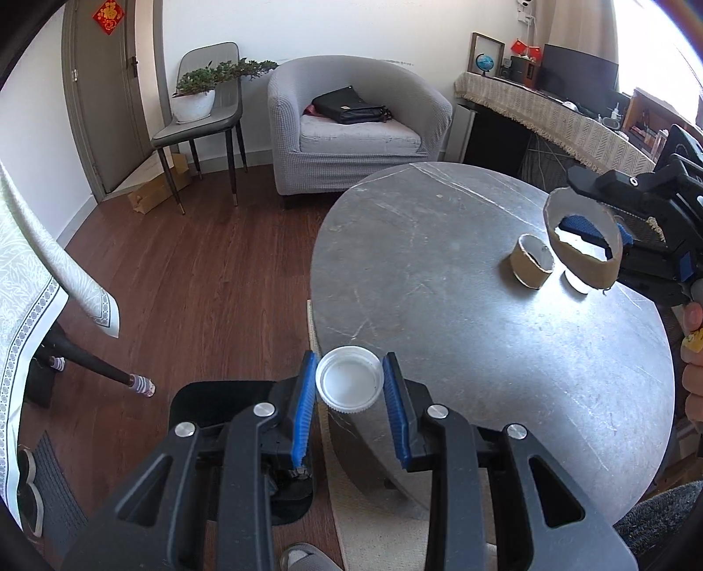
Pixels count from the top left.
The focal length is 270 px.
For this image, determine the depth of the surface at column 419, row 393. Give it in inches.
Roughly 3.6 inches from the viewpoint.
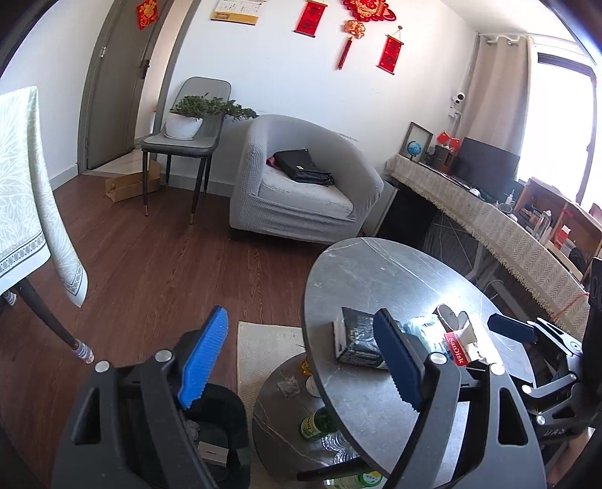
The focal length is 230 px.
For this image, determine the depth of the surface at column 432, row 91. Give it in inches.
Roughly 50.8 inches from the viewpoint.
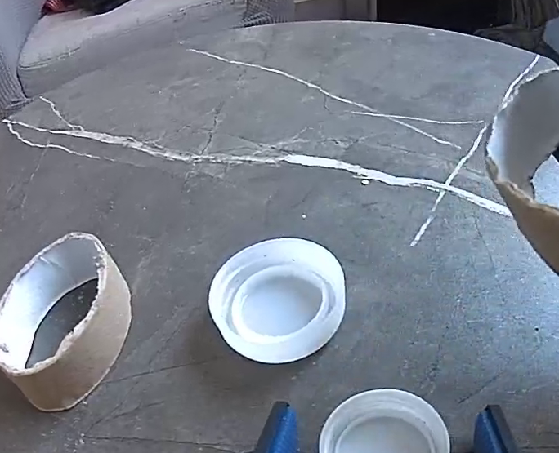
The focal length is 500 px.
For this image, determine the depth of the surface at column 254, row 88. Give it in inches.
Roughly 10.3 inches from the viewpoint.
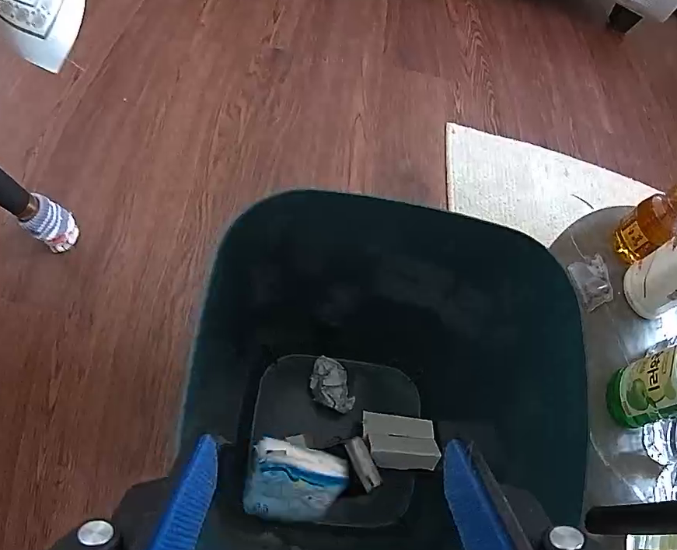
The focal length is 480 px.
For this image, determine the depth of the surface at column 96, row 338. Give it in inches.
Roughly 19.6 inches from the viewpoint.
